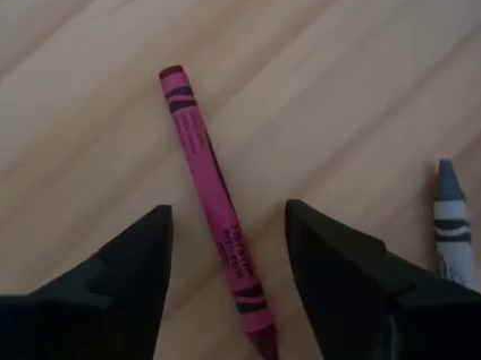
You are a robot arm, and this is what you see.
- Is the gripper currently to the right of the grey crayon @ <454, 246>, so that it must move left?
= No
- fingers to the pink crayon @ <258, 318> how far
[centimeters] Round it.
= 3
